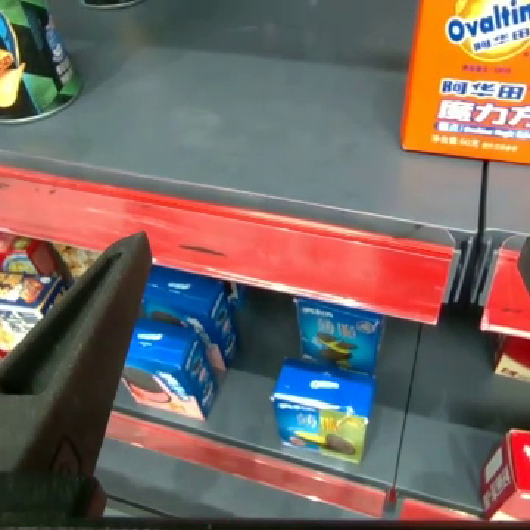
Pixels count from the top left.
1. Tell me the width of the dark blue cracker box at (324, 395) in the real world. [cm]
9.7
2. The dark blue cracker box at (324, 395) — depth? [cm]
48.7
